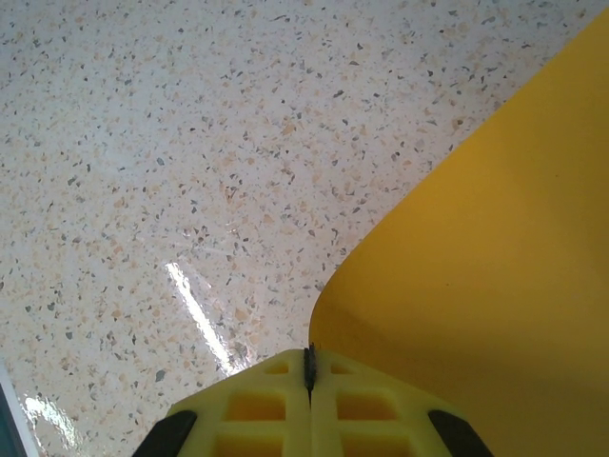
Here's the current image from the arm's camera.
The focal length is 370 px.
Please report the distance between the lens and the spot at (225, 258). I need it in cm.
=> 14.8 centimeters
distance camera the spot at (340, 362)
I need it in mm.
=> 82 millimeters
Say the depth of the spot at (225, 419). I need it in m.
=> 0.063 meters
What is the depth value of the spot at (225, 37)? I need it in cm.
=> 16.8 centimeters
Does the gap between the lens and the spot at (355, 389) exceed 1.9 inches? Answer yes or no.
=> yes
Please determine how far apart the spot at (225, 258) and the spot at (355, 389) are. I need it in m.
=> 0.090 meters
